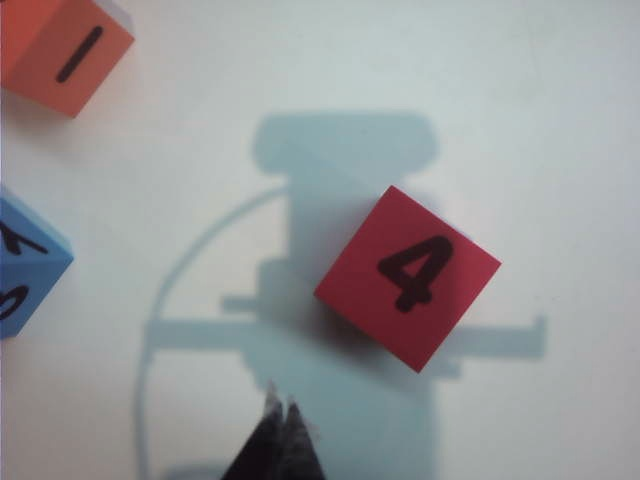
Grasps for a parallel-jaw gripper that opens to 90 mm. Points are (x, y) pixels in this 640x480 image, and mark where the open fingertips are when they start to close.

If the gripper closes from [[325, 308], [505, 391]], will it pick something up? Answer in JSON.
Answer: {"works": false, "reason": "finger_hits_object"}

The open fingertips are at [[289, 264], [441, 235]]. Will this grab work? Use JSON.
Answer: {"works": false, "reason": "finger_hits_object"}

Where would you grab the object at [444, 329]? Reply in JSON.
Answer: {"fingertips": [[331, 223], [466, 323]]}

